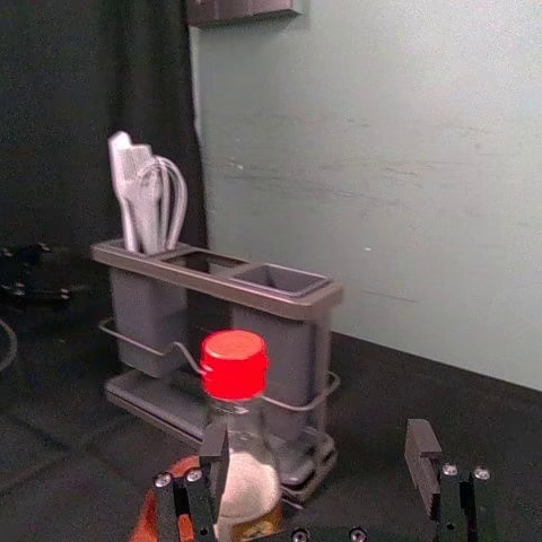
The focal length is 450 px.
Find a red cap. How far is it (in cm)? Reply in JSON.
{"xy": [234, 361], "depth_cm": 19.5}
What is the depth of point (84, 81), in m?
0.884
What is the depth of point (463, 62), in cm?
70.5
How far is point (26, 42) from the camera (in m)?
0.801
